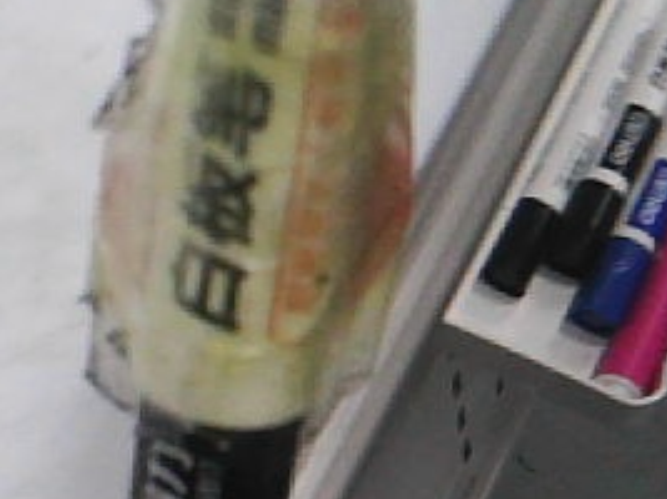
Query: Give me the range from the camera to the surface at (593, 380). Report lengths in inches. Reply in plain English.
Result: The range from the camera to the surface at (593, 380) is 15.5 inches.
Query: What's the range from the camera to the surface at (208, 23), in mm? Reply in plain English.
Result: Along the camera's viewing axis, the surface at (208, 23) is 89 millimeters out.
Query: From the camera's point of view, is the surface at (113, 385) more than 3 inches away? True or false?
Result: True
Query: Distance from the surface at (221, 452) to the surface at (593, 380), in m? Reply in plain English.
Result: The 3D distance between the surface at (593, 380) and the surface at (221, 452) comes to 0.306 meters.
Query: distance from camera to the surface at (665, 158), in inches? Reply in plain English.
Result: Relative to the camera, the surface at (665, 158) sits at a depth of 16.7 inches.
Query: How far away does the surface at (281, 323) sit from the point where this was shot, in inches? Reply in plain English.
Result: Seen from the camera, the surface at (281, 323) lies at a depth of 3.8 inches.
